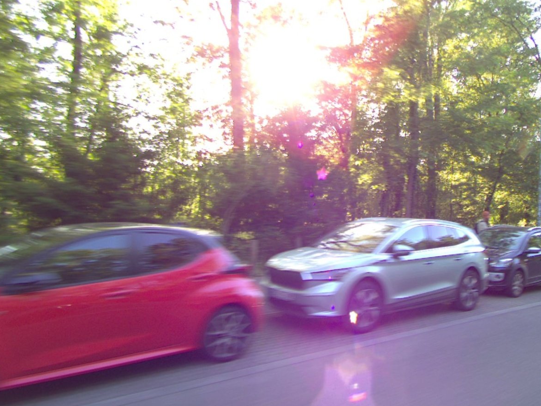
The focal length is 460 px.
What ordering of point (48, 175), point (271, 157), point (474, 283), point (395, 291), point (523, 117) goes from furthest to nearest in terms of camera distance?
point (523, 117) → point (271, 157) → point (48, 175) → point (474, 283) → point (395, 291)

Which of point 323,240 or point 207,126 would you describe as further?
point 207,126

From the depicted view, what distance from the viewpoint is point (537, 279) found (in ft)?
32.2

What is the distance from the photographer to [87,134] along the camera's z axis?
10995 millimetres

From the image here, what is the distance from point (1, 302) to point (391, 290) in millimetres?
4818

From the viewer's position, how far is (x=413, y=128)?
16.3 m

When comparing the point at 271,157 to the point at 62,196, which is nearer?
the point at 62,196

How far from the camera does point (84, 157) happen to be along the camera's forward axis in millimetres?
10283

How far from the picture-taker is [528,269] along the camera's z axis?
31.9 ft

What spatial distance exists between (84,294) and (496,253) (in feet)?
28.0

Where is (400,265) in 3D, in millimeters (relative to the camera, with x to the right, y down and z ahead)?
(1978, 907, 6771)

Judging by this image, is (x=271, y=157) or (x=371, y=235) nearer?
(x=371, y=235)

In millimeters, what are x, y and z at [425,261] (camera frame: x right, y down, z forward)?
(2490, 908, 7122)

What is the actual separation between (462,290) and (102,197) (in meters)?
7.92

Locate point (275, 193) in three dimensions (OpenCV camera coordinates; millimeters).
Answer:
(147, -252, 12154)

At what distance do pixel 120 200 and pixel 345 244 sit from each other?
4.58 metres

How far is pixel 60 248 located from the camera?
4323 mm

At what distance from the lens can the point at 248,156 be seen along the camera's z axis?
1140 centimetres

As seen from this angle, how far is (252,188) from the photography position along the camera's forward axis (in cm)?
1241

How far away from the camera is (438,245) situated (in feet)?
24.4

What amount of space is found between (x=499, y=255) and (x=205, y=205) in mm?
8340

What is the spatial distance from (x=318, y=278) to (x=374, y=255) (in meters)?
0.96

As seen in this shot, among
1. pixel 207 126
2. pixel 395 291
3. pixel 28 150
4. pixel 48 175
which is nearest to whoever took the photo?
pixel 395 291
